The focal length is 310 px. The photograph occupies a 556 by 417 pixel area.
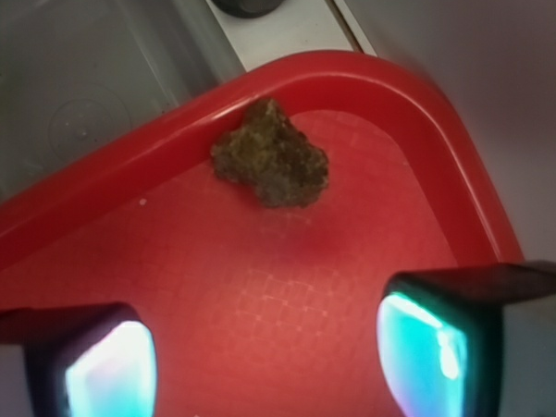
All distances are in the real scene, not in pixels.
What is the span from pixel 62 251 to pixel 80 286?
16mm

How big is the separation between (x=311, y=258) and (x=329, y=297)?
0.019 m

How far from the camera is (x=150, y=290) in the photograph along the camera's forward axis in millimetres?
123

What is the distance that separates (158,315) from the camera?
123mm

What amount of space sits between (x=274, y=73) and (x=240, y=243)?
0.071 meters

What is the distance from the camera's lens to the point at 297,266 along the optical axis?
132 mm

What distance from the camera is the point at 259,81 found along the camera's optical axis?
12.0cm

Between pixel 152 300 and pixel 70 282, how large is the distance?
0.116 ft

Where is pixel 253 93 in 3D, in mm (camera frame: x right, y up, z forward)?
(-9, 45, 119)

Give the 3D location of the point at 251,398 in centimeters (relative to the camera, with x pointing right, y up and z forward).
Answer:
(-1.1, -8.2, 12.6)

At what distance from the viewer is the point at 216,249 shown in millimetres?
127

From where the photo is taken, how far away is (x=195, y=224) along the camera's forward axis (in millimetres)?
127

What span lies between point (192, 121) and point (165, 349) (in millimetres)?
94

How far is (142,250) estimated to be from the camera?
4.88 inches

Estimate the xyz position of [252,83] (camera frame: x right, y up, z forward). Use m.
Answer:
(-0.010, 0.049, 0.120)

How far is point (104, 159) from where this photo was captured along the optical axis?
0.112 m

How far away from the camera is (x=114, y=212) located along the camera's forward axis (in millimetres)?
125

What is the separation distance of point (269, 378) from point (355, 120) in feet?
0.392
